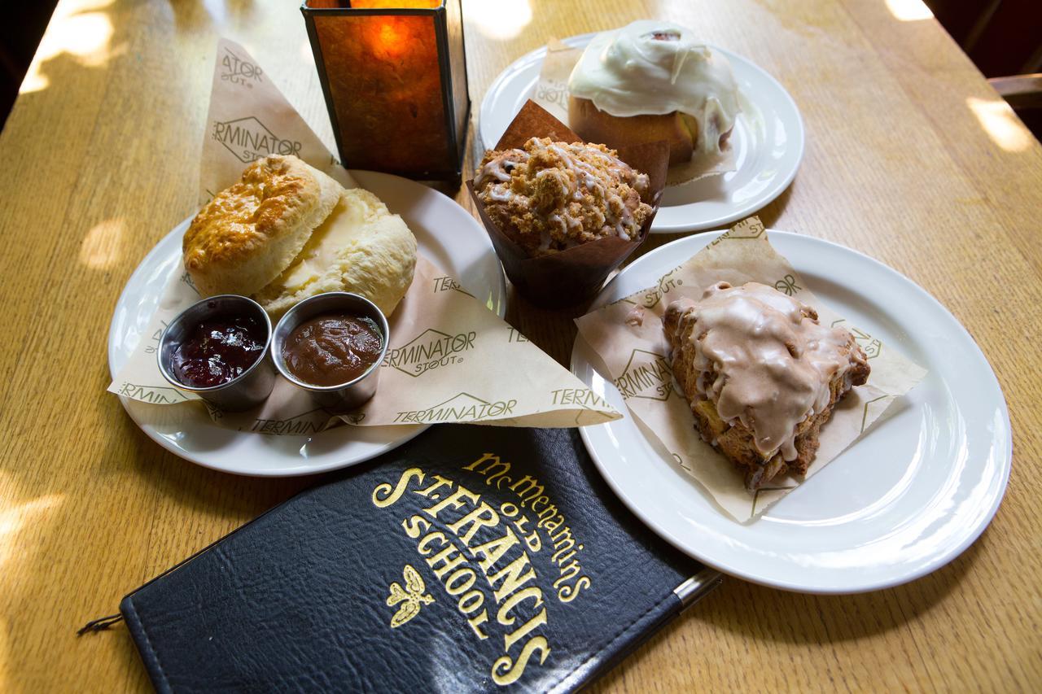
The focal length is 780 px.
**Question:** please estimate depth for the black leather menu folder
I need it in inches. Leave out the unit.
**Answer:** 13.8

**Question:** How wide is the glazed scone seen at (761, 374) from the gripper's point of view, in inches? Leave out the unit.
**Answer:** 3.8

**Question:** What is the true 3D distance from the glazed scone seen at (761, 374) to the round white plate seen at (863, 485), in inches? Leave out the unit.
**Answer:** 3.0

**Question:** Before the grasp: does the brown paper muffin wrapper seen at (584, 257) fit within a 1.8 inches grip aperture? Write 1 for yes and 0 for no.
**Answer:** 0

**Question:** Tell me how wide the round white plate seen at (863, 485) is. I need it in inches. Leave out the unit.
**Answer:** 8.0

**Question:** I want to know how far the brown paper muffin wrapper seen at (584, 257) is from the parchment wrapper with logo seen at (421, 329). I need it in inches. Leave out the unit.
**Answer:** 3.9

